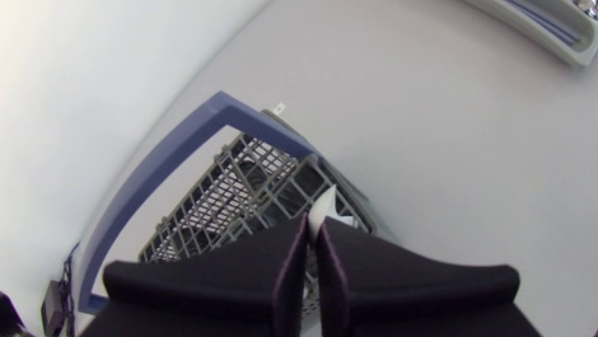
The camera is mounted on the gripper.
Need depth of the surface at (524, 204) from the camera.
Approximately 21.0 centimetres.

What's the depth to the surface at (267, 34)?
Approximately 50.0 centimetres.

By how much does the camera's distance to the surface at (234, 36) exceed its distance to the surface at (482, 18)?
Approximately 27.4 centimetres.

